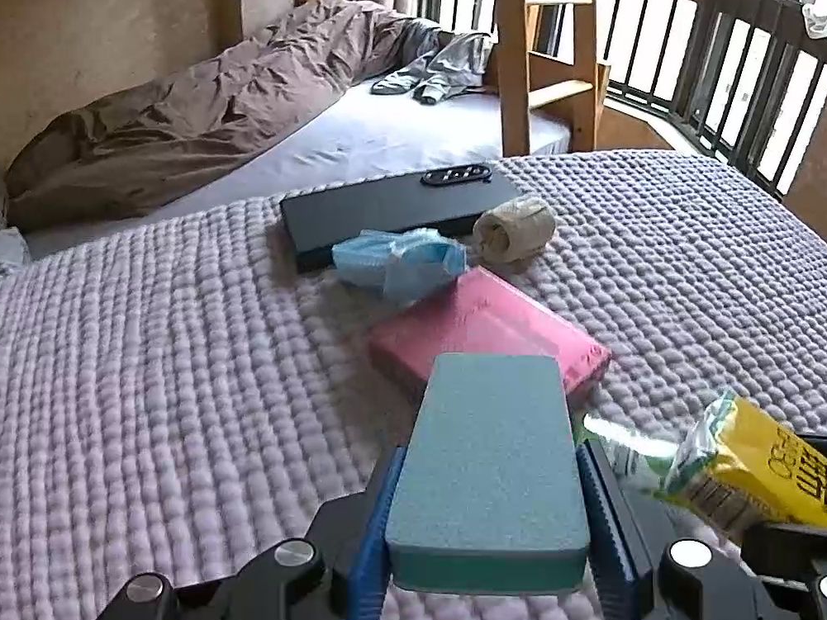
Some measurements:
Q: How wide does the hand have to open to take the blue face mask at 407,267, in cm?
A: roughly 3.4 cm
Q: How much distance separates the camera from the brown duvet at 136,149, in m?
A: roughly 1.069 m
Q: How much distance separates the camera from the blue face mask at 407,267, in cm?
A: roughly 23.9 cm
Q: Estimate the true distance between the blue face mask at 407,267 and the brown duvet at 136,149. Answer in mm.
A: roughly 1327 mm
